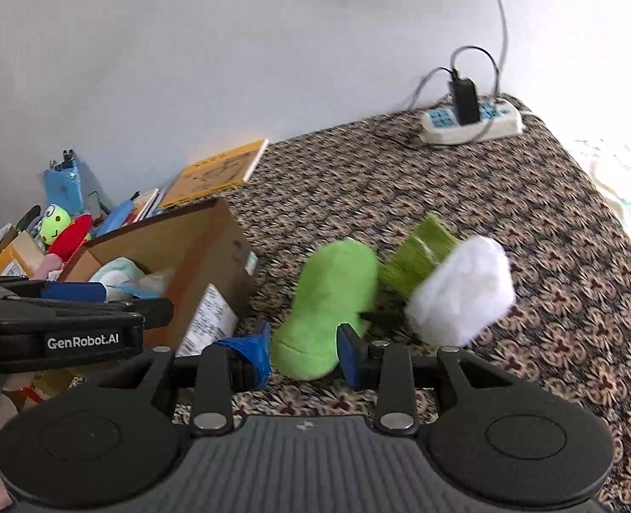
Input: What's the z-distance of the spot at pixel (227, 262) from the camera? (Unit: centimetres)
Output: In this image, the depth of the spot at pixel (227, 262) is roughly 34.0 centimetres.
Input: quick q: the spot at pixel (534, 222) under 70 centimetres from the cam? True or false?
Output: true
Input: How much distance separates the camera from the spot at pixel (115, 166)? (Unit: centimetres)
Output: The spot at pixel (115, 166) appears at a camera distance of 83.2 centimetres.
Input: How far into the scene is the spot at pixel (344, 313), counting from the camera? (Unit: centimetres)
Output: The range from the camera to the spot at pixel (344, 313) is 24.8 centimetres.
